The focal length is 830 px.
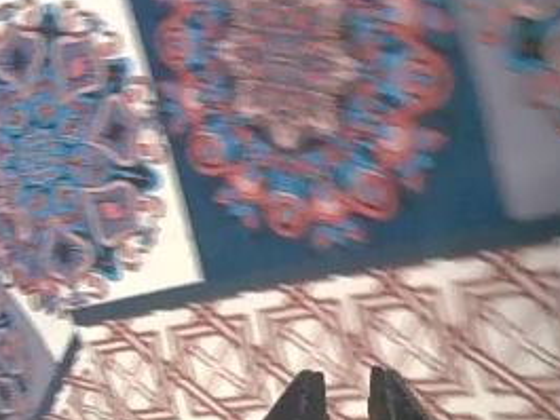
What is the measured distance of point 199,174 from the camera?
27.4 cm

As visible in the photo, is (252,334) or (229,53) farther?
(252,334)

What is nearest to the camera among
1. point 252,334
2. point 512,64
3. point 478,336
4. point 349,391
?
point 512,64

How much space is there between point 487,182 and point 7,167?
9.19 inches

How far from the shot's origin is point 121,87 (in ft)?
0.958

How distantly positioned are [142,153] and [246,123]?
0.182ft

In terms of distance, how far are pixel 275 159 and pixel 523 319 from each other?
89 millimetres

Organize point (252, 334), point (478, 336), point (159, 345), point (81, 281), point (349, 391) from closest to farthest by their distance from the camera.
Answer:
1. point (478, 336)
2. point (349, 391)
3. point (252, 334)
4. point (159, 345)
5. point (81, 281)

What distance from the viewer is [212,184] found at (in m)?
0.271

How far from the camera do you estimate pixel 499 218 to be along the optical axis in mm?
198

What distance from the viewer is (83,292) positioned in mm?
347

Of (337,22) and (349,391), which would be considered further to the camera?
(349,391)

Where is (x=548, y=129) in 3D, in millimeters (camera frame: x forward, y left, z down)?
(184, -61, -18)

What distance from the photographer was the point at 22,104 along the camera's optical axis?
1.119ft

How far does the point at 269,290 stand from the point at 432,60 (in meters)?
0.097

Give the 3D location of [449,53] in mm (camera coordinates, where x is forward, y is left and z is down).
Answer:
(198, -40, -37)

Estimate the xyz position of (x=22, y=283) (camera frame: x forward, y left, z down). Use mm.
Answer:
(383, 116, 34)

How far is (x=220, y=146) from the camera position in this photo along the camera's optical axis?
263 mm

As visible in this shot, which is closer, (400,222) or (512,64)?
(512,64)

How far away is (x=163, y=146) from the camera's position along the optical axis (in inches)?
11.19

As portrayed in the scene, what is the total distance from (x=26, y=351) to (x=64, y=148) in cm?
12.1

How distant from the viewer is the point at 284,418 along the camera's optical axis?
0.376 feet

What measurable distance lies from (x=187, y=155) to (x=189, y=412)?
10.2 centimetres
